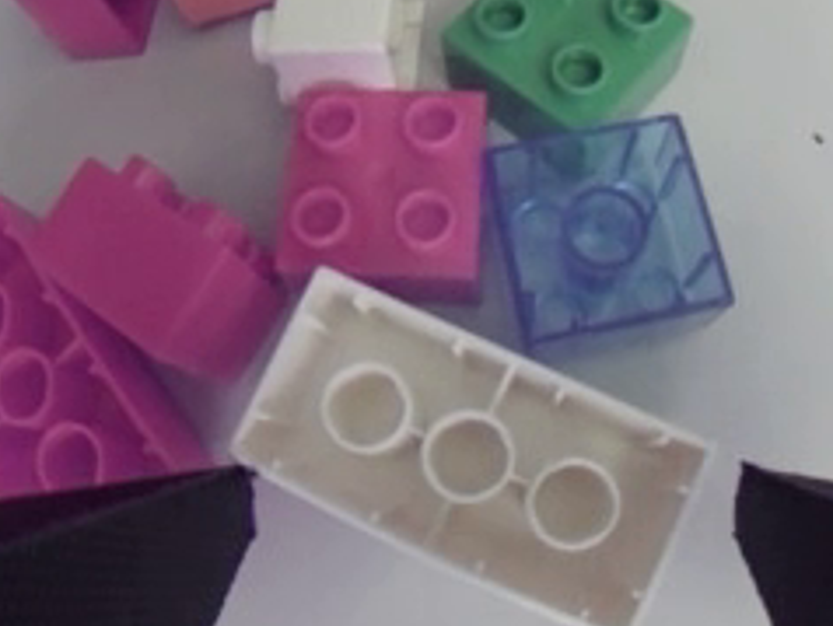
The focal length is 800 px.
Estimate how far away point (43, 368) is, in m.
0.116
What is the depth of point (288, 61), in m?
0.118
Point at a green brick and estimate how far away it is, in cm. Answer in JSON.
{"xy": [575, 26], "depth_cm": 13.0}
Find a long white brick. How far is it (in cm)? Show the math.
Position in the image: (467, 459)
Opposite edges: (270, 361), (668, 549)
Apparent size = sqrt((668 - 270)**2 + (549 - 361)**2) = 440 px
Real size ~ 6.2 cm
Distance from the camera = focal length * real size / apparent size = 800 * 6.2 / 440 = 11.3 cm
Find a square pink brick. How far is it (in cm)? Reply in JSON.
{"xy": [386, 183], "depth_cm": 11.9}
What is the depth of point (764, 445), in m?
0.129
